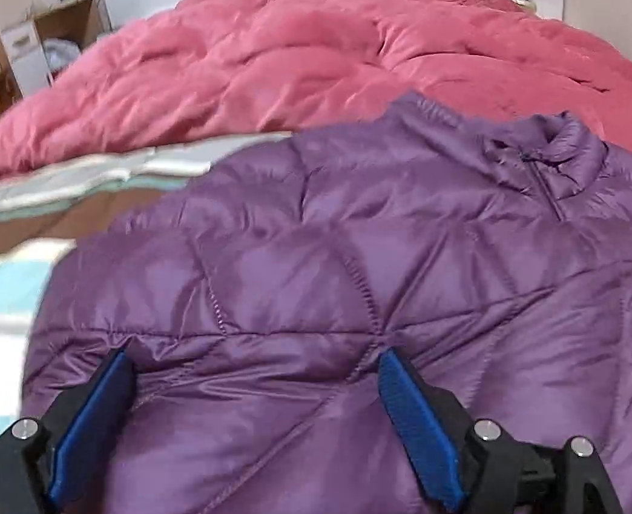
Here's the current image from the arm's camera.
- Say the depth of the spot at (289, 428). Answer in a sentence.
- Seen from the camera, the spot at (289, 428) lies at a depth of 4.2 inches.
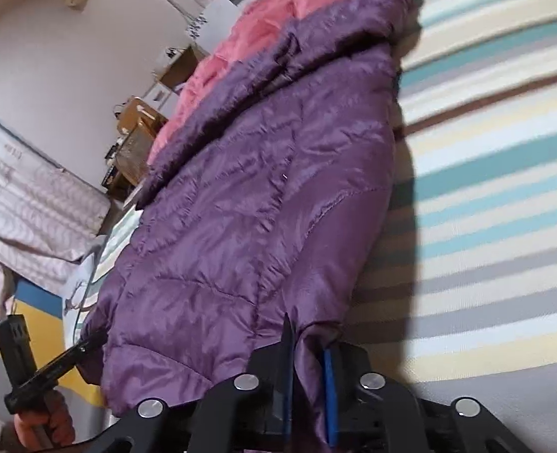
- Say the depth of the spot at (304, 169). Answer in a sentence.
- Seen from the camera, the spot at (304, 169) lies at a depth of 7.1 inches.
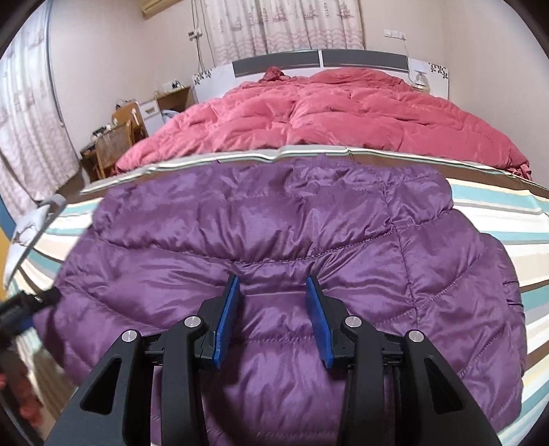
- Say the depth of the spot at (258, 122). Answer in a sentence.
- Seen from the camera, the spot at (258, 122) lies at a depth of 24.8 inches.
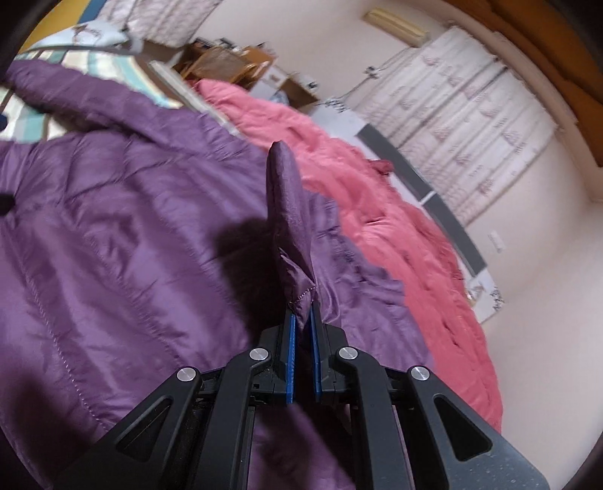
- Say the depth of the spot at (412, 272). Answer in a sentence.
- Seen from the camera, the spot at (412, 272) lies at a depth of 22.0 inches.
